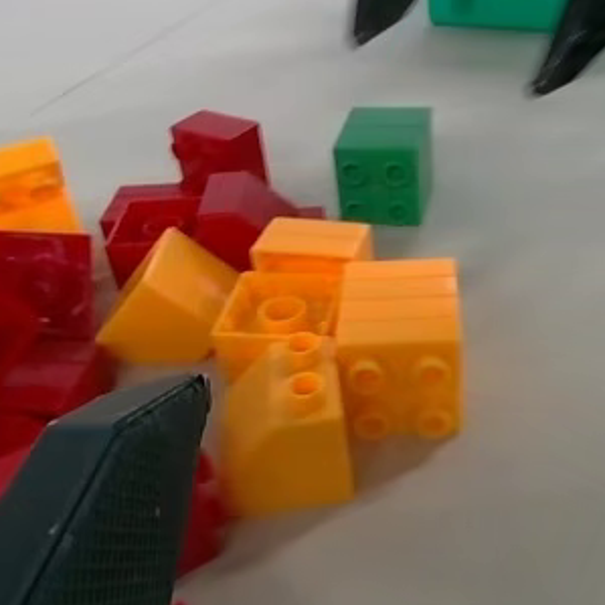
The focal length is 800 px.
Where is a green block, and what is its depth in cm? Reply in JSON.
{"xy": [385, 142], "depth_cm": 27.4}
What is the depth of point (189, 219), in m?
0.257
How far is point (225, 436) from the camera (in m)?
0.186
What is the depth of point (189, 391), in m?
0.096
